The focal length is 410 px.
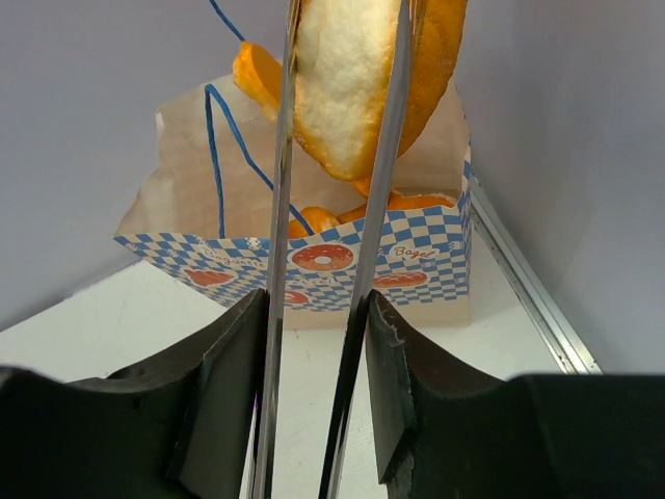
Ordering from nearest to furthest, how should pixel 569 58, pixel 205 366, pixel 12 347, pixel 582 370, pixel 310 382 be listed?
pixel 205 366, pixel 569 58, pixel 582 370, pixel 310 382, pixel 12 347

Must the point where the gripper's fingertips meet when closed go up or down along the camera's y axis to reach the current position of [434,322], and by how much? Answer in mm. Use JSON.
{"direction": "down", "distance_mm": 63}

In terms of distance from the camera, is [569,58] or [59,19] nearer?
[569,58]

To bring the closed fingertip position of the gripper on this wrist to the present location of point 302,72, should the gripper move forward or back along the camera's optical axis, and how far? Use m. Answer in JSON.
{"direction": "forward", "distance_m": 0.056}

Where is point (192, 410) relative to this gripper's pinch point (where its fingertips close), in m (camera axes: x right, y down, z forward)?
(-0.017, 0.009, -0.082)

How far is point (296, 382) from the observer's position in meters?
0.53

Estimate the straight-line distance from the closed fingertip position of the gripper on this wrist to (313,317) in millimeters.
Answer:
336

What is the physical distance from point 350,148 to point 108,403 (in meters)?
0.20

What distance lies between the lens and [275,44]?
47.4 centimetres

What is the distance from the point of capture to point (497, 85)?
0.41 m

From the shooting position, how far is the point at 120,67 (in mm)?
437

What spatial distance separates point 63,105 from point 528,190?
52.4 centimetres

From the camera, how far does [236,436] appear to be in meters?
0.10

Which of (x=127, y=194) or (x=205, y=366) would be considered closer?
(x=205, y=366)

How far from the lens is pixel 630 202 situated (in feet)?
0.96

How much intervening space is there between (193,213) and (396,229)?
8.75 inches

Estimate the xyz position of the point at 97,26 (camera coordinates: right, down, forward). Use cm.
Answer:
(-23.4, -22.7, 39.8)

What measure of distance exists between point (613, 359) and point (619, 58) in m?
0.31

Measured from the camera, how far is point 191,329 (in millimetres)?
613

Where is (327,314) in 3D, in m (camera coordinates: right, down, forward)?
(-0.006, 0.066, 0.458)

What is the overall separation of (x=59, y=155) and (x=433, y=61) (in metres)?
0.49

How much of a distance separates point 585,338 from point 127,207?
0.64 m

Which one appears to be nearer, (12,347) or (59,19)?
(59,19)

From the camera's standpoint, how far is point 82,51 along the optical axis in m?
0.41

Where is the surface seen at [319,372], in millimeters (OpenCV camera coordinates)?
(-17, 151, 527)

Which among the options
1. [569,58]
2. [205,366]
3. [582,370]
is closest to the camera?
[205,366]

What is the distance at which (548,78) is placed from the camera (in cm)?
32.0
